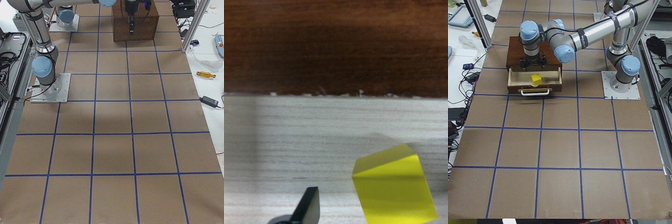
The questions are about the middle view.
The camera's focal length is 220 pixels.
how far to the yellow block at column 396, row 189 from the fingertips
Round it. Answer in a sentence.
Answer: From the fingertips, the distance to the yellow block at column 396, row 189 comes to 2 centimeters.
